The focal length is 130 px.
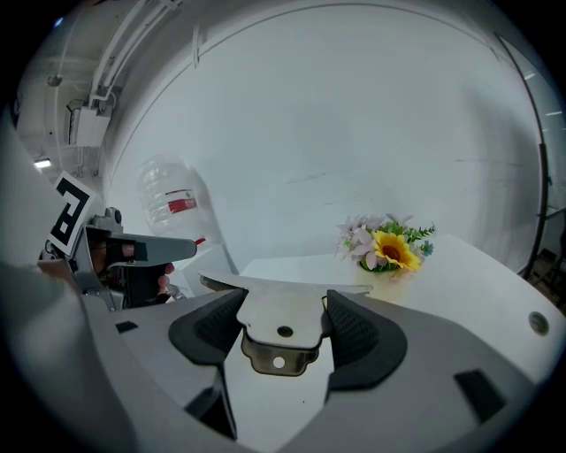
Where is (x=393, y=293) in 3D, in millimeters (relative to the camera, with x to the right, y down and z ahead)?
(229, 144, 219)

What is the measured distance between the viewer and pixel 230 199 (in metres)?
0.64

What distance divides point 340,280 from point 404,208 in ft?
1.33

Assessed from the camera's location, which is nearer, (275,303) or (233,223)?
(275,303)

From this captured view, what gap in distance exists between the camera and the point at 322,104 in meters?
0.42

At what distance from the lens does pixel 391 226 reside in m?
0.23

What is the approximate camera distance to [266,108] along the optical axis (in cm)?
47.5

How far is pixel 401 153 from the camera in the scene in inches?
15.16

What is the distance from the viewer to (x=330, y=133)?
444 millimetres

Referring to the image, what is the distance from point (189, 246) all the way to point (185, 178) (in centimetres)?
63.5

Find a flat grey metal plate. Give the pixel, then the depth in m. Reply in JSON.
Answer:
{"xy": [281, 310], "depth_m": 0.080}

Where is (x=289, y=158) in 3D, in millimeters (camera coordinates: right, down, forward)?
(20, -273, 514)

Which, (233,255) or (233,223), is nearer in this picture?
(233,223)

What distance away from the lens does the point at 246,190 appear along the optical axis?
1.978ft

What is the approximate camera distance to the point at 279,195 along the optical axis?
1.854 feet

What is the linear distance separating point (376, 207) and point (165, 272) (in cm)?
62.8

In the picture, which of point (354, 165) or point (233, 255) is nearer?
point (354, 165)

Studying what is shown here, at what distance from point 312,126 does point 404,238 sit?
19.73 inches
